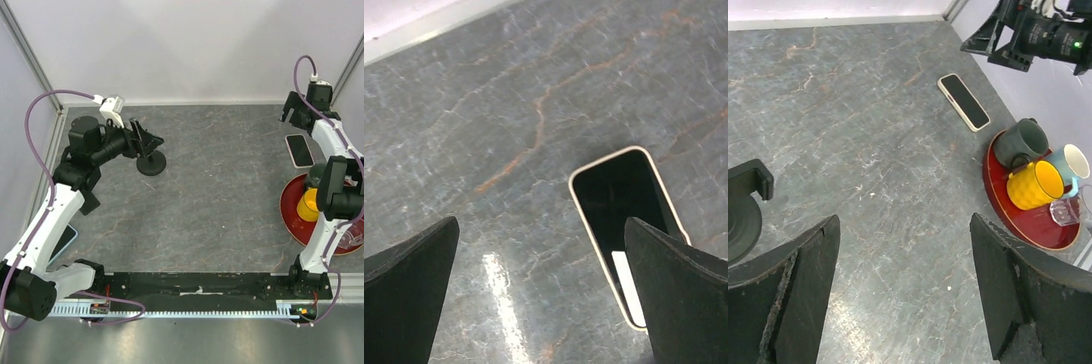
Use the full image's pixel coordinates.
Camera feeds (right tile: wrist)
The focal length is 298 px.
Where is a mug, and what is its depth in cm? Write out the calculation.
Location: (1035, 185)
Edge pixels: (1009, 198), (1058, 173)
Span in pixels = √((1058 - 1009)² + (198 - 173)²) = 55 px
Real span ≈ 11.3 cm
Depth = focal length × real span / span in pixels = 298 × 11.3 / 55 = 61.2 cm
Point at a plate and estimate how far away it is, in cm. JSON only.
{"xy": [1013, 220], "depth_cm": 63.2}
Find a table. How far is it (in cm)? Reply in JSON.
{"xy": [851, 98], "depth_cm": 55.3}
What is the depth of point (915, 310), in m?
0.455
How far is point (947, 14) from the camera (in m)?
0.854
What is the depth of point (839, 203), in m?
0.462
